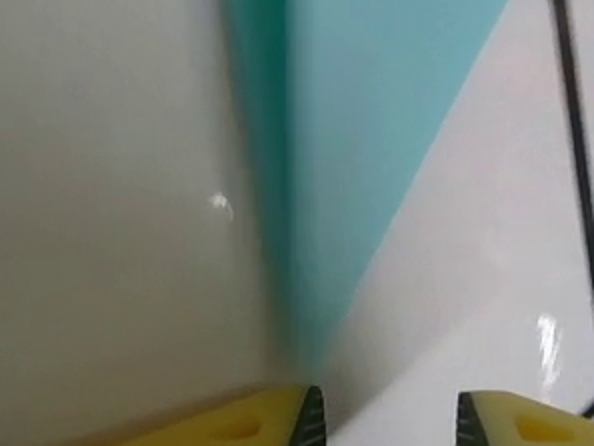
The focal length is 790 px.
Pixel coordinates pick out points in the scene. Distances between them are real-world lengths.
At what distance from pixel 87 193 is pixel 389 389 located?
0.05 m

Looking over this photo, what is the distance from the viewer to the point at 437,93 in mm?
97

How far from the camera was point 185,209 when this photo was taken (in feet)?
0.27

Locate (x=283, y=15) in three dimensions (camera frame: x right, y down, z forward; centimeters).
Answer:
(-0.1, -2.2, 8.2)

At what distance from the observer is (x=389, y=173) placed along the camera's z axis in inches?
3.79

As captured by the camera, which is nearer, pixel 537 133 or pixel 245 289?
pixel 245 289

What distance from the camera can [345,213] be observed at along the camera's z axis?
94 millimetres

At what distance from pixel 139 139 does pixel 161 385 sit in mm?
26

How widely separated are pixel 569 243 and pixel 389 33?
0.05m

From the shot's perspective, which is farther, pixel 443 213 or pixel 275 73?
pixel 443 213

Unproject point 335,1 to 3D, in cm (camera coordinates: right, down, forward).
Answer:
(0.4, -2.4, 8.5)

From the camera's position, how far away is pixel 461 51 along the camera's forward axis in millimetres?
98

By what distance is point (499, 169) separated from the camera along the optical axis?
108 mm

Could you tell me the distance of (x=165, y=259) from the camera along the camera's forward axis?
0.269 feet

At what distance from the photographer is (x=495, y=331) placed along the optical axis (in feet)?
0.38

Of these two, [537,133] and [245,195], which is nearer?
[245,195]

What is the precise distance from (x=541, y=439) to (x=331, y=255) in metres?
0.03

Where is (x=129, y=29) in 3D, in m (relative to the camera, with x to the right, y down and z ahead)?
(-0.015, -0.018, 0.073)

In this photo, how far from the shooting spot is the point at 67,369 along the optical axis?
0.260ft
